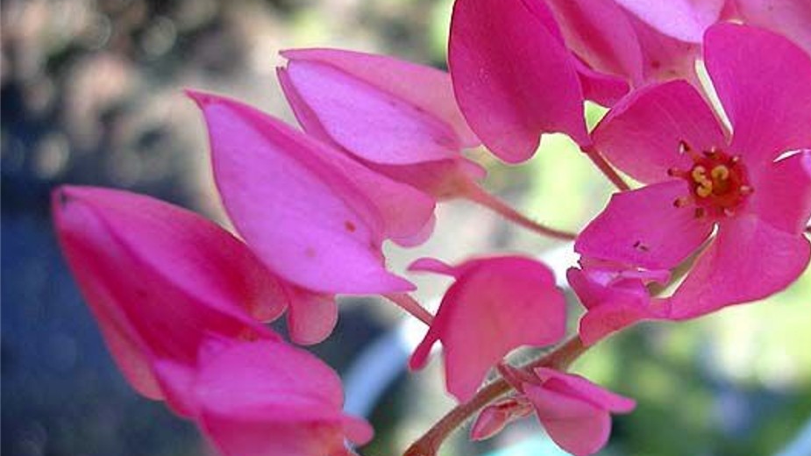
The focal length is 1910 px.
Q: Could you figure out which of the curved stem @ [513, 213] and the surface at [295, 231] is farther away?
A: The curved stem @ [513, 213] is more distant.
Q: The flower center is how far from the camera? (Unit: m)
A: 0.151m.
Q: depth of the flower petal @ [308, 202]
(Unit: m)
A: It's roughly 0.143m from the lens.
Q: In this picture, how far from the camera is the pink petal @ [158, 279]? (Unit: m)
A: Somewhere near 0.141m.
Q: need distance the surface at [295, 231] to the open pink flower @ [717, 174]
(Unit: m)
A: Best guess: 0.034m.
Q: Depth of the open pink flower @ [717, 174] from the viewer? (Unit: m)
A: The camera is 0.151m from the open pink flower @ [717, 174].
